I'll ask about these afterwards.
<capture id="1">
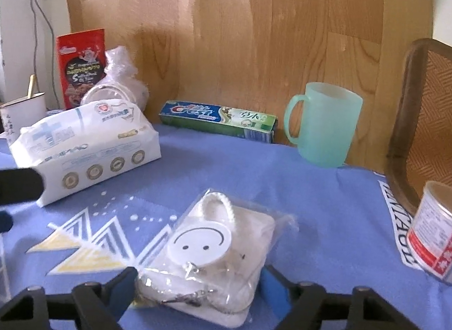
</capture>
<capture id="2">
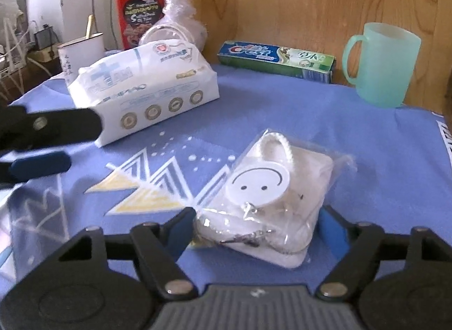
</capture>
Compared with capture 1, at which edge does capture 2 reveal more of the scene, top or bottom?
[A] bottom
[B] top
A

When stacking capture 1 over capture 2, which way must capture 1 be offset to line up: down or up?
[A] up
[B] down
A

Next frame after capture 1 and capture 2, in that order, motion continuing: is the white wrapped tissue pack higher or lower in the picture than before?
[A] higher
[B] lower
A

